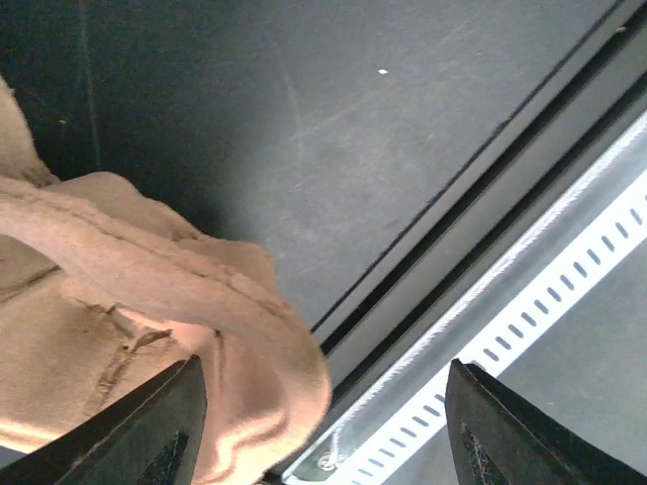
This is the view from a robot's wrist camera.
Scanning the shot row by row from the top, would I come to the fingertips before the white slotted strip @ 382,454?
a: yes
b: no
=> a
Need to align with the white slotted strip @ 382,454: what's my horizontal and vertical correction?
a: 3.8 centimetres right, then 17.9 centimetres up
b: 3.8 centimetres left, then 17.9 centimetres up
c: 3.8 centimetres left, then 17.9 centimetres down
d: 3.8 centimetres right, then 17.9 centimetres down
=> d
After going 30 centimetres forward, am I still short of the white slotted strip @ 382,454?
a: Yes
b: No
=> b
